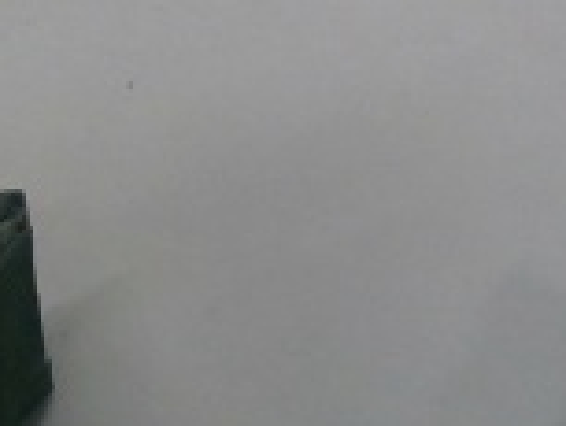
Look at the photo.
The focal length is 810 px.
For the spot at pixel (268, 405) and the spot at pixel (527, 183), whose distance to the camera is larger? The spot at pixel (527, 183).
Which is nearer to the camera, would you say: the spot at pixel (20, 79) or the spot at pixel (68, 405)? The spot at pixel (68, 405).
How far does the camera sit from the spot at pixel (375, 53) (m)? Around 0.139 m.
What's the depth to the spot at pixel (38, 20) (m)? Around 0.143 m.
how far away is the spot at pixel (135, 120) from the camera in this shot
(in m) Around 0.129 m.
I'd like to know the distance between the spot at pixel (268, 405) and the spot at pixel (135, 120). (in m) Around 0.053 m.
